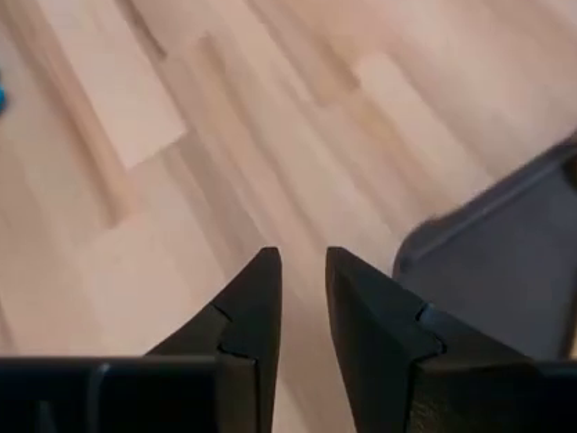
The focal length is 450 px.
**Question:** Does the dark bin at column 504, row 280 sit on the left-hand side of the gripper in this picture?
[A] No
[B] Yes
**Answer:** A

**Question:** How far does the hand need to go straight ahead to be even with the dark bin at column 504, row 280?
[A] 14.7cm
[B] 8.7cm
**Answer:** B

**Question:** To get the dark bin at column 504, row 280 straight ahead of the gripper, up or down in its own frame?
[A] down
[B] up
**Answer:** A

